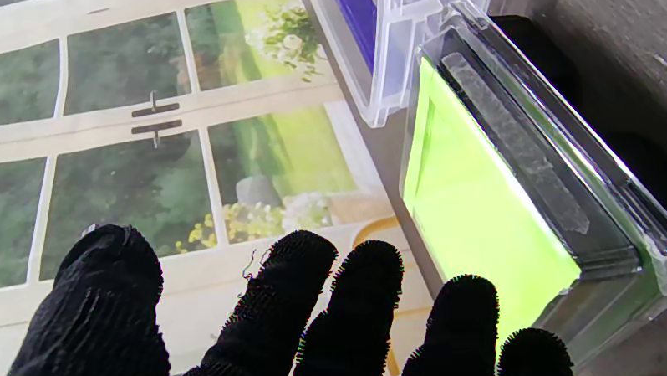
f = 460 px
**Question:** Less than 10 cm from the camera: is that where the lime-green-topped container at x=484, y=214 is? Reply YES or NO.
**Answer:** NO

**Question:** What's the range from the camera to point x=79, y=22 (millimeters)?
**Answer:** Depth: 759 mm.

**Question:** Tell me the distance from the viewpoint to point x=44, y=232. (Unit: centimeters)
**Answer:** Point x=44, y=232 sits about 49.3 cm away.

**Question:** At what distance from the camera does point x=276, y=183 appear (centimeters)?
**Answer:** It's about 56.2 cm away.

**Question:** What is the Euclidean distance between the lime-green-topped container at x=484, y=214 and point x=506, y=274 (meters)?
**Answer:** About 0.026 m, straight-line.

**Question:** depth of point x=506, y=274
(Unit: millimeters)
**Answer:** Point x=506, y=274 sits about 201 mm away.

